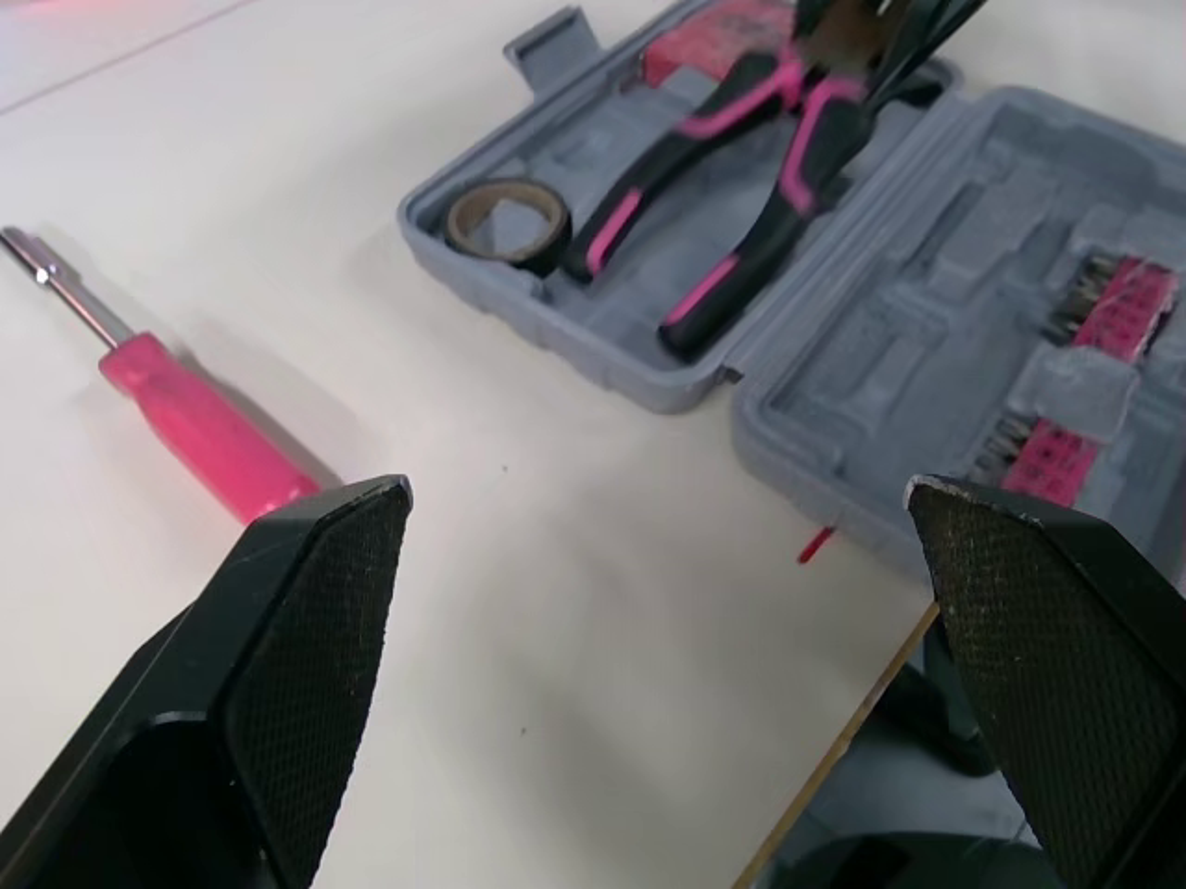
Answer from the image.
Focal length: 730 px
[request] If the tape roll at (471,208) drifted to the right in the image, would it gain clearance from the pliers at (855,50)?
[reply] No.
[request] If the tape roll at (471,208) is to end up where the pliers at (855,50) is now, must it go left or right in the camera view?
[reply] Right.
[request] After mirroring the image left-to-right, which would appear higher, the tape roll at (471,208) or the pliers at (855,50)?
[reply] The pliers.
